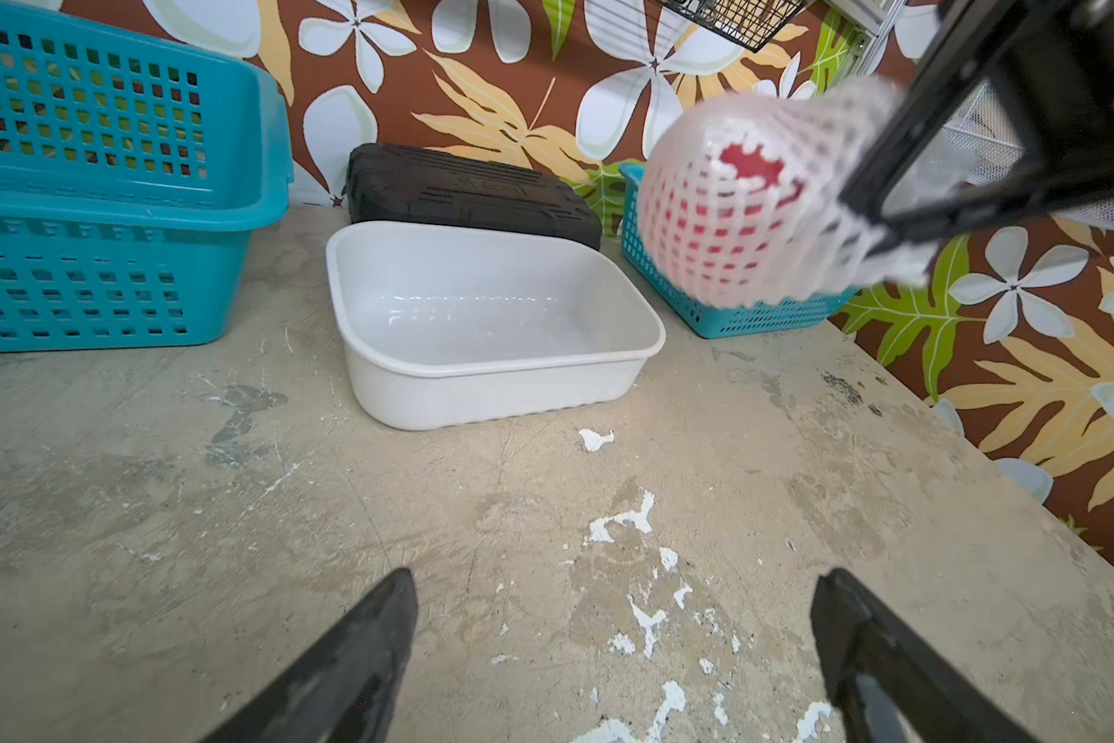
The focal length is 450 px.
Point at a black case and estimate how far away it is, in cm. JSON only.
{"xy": [406, 183], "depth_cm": 40.3}
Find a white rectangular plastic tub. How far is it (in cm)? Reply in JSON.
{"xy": [486, 325], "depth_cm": 40.1}
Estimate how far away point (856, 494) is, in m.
0.426
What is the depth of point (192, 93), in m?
0.363
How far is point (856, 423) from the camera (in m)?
0.523
